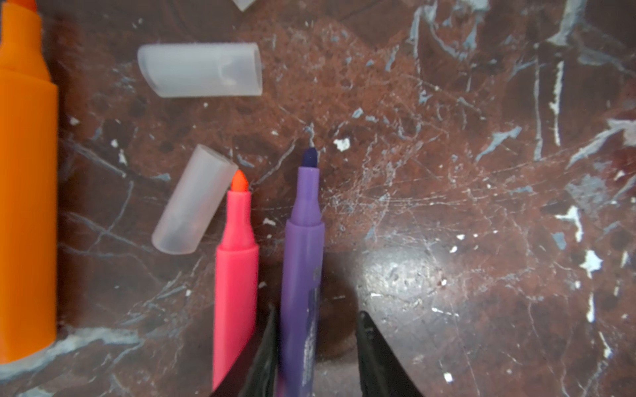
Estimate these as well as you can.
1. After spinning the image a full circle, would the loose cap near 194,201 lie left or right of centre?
left
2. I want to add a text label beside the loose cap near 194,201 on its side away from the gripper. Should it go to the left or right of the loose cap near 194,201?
left
